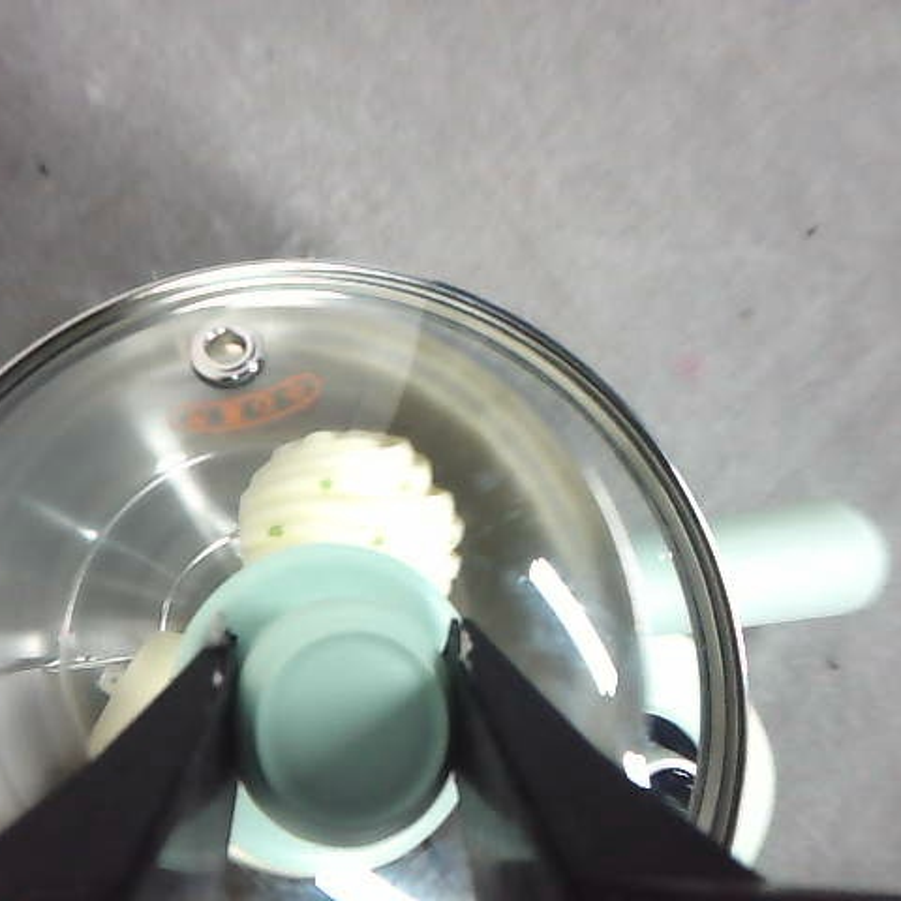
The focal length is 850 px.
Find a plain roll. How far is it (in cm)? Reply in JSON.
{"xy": [137, 684], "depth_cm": 19.6}
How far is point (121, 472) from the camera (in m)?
0.192
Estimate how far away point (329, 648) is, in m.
0.102
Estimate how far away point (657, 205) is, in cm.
36.4
